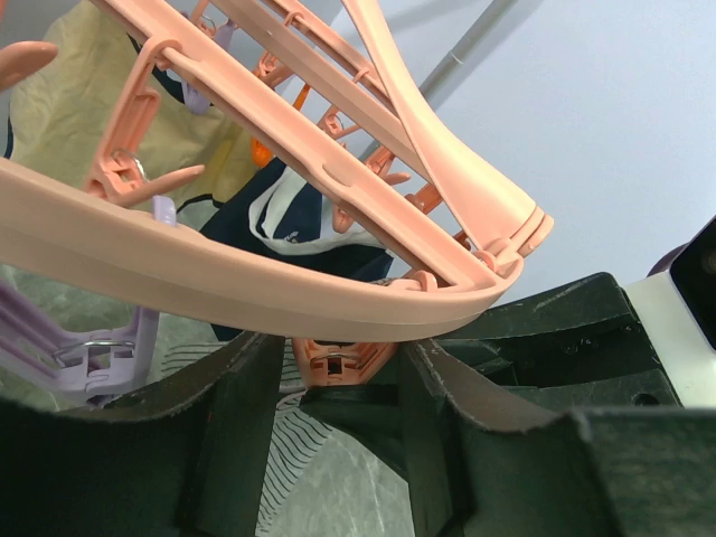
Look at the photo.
Prompt: At which pixel can you see a pink peg, and how far away, in mm? Answer "absent" if you can't see it.
Response: x=337, y=358, 151 mm

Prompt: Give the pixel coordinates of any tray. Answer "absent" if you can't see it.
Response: absent

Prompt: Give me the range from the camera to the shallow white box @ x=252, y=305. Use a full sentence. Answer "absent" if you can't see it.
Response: absent

